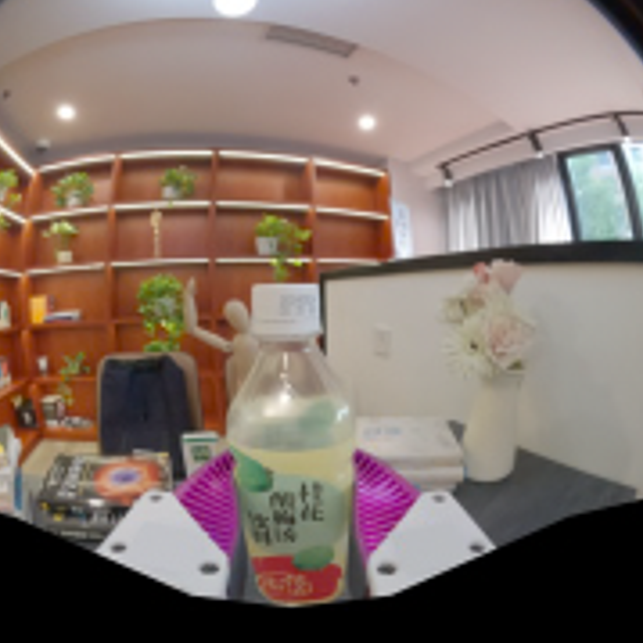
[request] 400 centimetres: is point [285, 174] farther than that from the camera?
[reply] nope
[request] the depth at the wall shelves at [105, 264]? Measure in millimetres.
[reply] About 1852 millimetres from the camera.
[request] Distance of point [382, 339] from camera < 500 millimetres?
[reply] nope
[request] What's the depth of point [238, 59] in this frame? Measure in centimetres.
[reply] Estimated at 121.2 centimetres.
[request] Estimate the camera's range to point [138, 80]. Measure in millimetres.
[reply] Depth: 1161 millimetres.
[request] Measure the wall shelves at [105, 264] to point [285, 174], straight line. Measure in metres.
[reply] Approximately 1.629 metres.
